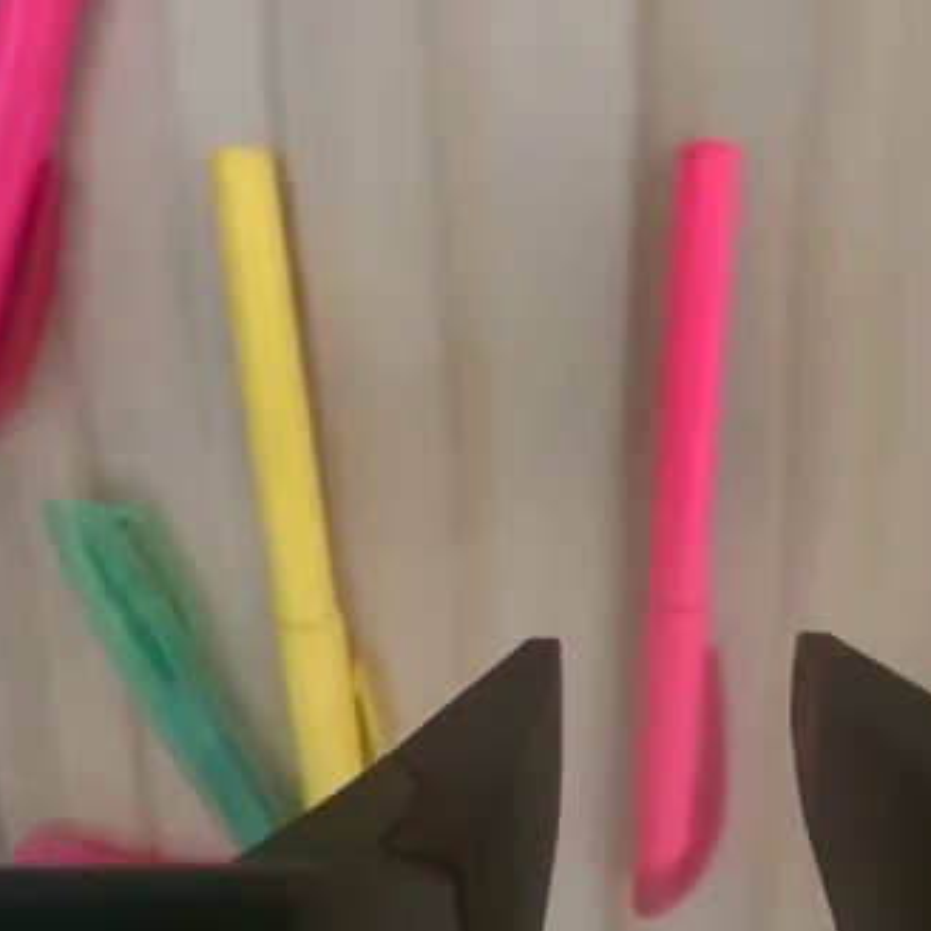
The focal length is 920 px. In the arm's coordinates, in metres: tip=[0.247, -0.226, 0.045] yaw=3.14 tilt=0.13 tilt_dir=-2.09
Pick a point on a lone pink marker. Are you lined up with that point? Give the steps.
Lone pink marker: pixel (682, 540)
Spot straight below the gripper: (635, 540)
Gap right in the image ≈ 0.007 m
Gap up in the image ≈ 0.002 m
Image right, in the arm's axes = (cos(yaw), sin(yaw)) = (cos(3.14), sin(3.14)) = (-1.000, 0.002)
Image up, in the arm's axes = (-sin(yaw), cos(yaw)) = (-0.002, -1.000)
Move = gap right × image right + gap up × image up = 0.007 × (-1.000, 0.002) + 0.002 × (-0.002, -1.000) = (-0.007, -0.002) m
Target = tip + move = (0.247, -0.226) + (-0.007, -0.002) = (0.240, -0.228) m
Length of the move = √((-0.007)² + (-0.002)²) = 0.007 m
Lined up (within 0.02 m)? 0.007 < 0.02, so yes
